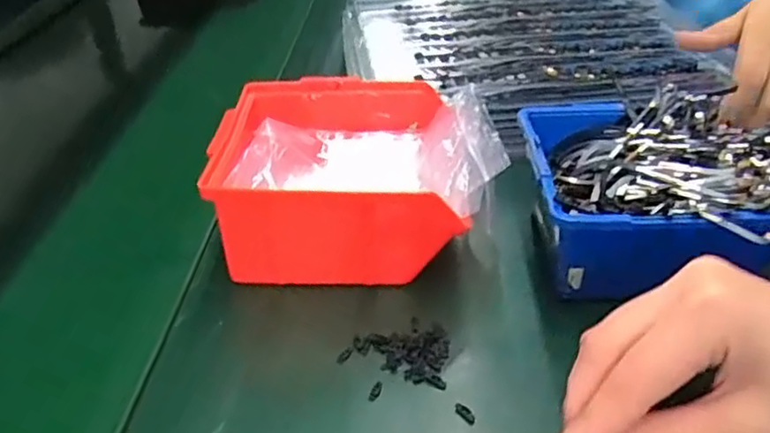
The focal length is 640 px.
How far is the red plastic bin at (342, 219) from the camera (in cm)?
36.9
